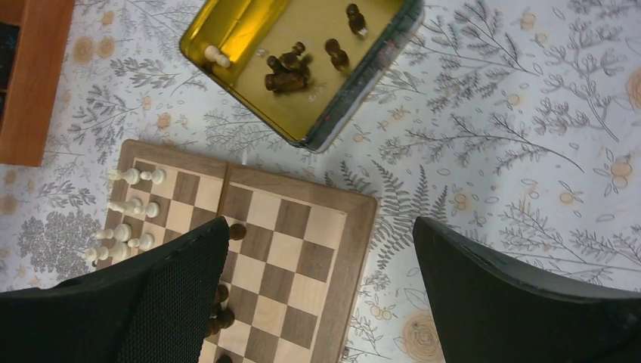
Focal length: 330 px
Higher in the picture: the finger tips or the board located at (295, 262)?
the finger tips
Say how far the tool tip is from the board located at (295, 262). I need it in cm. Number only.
15.6
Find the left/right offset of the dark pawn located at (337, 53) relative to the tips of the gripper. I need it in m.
right 0.013
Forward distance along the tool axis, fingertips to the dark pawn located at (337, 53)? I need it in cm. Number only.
19.9
